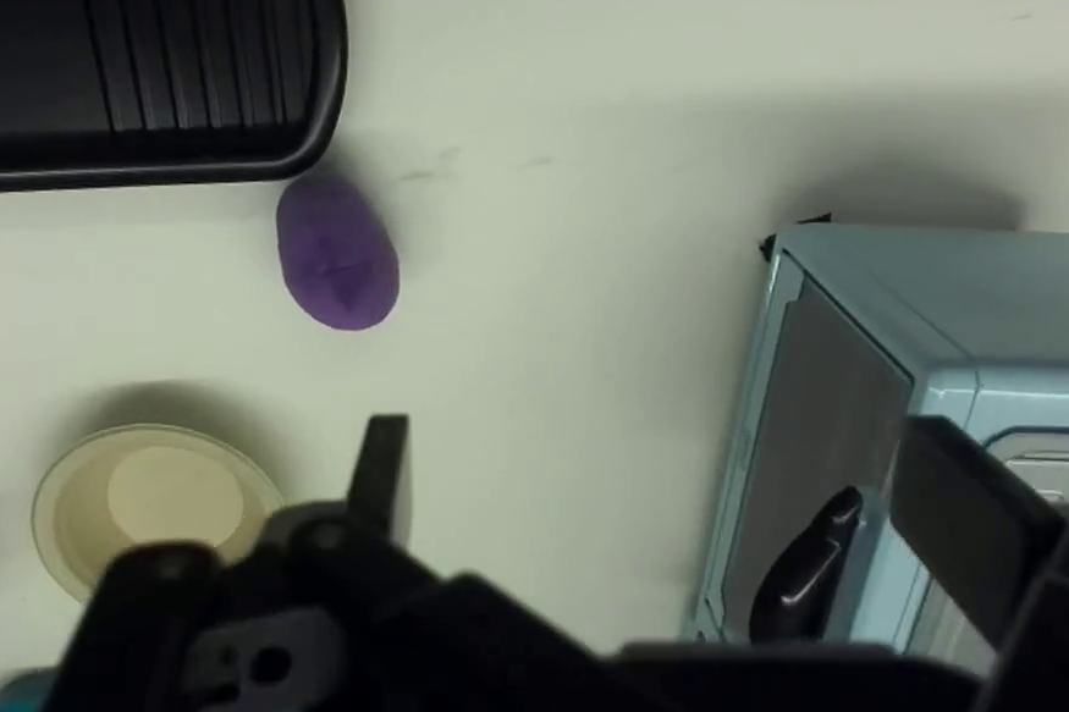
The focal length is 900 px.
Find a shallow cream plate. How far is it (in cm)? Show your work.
Location: (150, 483)
Edge pixels: (33, 531), (262, 472)
Apparent size = sqrt((262 - 33)**2 + (531 - 472)**2) = 236 px
Real size ~ 14.6 cm
Distance from the camera = focal length * real size / apparent size = 900 * 14.6 / 236 = 55.7 cm
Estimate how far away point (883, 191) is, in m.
0.527
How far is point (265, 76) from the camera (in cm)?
47.4
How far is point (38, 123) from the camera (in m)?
0.482
